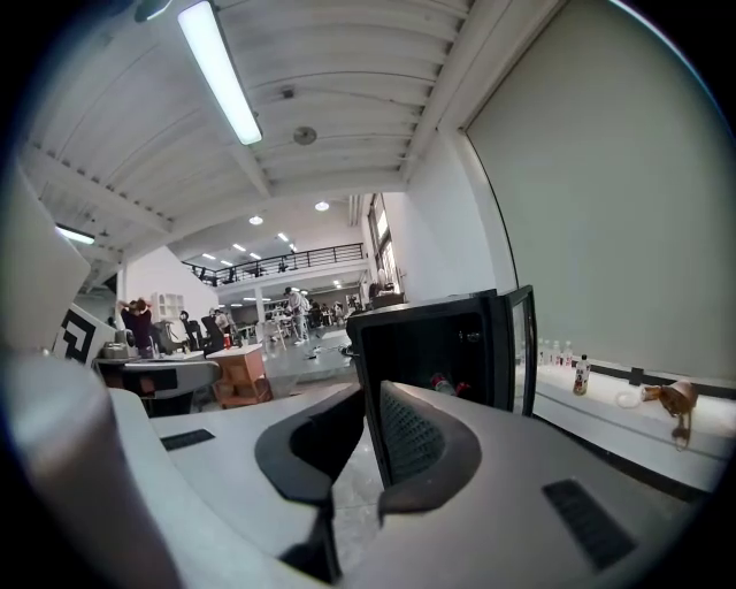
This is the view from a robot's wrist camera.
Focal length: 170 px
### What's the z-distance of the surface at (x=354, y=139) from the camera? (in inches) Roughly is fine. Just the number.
69

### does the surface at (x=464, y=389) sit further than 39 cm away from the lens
yep

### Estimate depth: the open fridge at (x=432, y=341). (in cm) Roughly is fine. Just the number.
73

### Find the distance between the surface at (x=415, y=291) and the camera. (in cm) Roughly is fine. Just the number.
314

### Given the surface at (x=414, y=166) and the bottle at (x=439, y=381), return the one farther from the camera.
surface at (x=414, y=166)

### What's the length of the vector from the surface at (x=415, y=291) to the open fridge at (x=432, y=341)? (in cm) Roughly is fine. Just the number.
249

